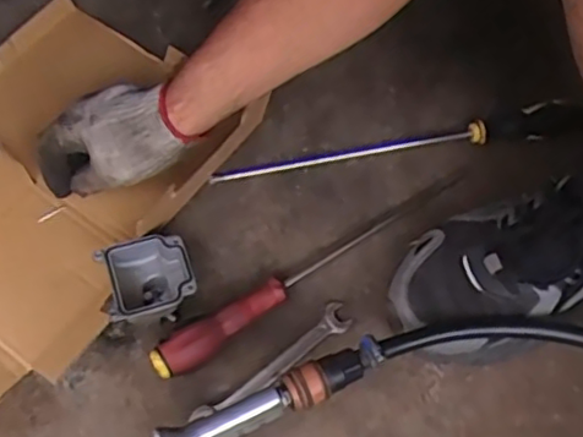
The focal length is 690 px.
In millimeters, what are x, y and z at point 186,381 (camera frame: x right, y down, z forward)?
(-79, 122, 525)

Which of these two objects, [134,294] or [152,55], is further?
[152,55]

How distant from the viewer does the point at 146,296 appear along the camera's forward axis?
0.540 meters

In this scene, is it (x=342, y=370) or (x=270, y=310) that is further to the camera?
(x=270, y=310)

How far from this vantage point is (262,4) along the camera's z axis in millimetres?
458

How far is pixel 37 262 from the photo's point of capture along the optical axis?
580 mm

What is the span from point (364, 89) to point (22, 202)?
33.3 cm

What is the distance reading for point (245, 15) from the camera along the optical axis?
468 millimetres

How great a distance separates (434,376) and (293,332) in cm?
11.1

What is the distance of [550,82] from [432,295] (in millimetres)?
249

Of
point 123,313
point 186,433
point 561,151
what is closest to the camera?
point 186,433

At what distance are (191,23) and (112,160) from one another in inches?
10.96

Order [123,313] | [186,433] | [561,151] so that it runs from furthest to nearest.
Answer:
[561,151]
[123,313]
[186,433]

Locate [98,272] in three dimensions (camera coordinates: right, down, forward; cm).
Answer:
(-15.7, 4.4, 56.2)

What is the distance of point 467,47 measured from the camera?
66.9 centimetres

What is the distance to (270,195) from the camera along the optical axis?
0.606 metres

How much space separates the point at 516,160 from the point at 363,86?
0.159 metres

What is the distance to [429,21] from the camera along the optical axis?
665 millimetres

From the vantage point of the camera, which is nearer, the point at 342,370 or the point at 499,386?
the point at 342,370

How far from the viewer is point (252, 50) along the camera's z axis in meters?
0.474

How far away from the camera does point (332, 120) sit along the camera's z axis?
0.656 meters

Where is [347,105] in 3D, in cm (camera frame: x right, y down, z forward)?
(5.3, -10.8, 66.4)

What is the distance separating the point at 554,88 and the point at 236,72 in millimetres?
309
